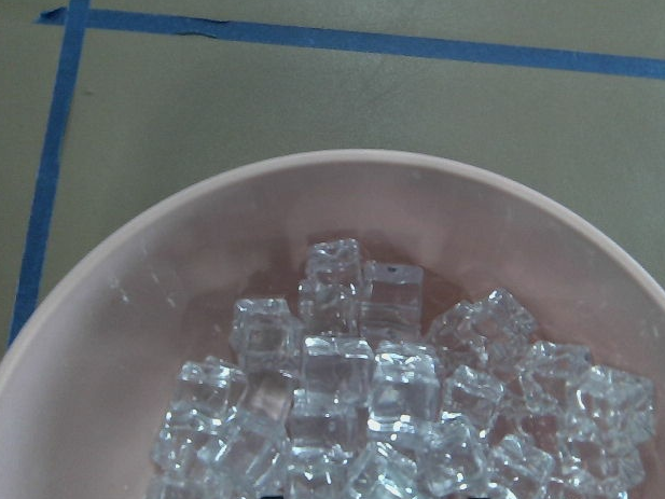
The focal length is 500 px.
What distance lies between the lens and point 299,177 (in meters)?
0.138

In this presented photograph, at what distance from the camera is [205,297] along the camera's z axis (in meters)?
0.176

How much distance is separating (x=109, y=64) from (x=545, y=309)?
22.2 cm

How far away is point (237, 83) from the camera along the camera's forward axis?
23.9cm

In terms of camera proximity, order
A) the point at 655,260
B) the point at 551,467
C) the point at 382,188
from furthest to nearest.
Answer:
the point at 655,260 → the point at 551,467 → the point at 382,188

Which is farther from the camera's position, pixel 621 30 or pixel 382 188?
pixel 621 30

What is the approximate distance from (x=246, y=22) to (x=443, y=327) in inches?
6.79

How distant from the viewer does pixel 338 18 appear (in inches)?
9.64

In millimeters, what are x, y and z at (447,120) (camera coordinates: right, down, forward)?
(55, -62, 239)

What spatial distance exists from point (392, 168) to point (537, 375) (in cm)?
9.2

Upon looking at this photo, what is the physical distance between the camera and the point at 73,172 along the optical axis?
0.763 feet

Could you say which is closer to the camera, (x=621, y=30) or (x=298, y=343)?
(x=298, y=343)

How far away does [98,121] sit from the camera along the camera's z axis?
0.773ft

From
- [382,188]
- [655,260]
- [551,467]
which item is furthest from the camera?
[655,260]

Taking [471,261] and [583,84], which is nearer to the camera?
[471,261]

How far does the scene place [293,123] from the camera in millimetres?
237

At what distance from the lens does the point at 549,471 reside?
0.165 meters

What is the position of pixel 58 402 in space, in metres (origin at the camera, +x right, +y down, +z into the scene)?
(-0.077, 0.043, 0.141)

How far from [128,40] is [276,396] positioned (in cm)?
18.3

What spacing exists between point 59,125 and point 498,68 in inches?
8.34

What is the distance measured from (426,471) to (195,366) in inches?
3.44

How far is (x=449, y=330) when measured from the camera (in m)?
0.190

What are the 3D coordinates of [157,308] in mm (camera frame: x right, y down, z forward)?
(-56, 19, 160)
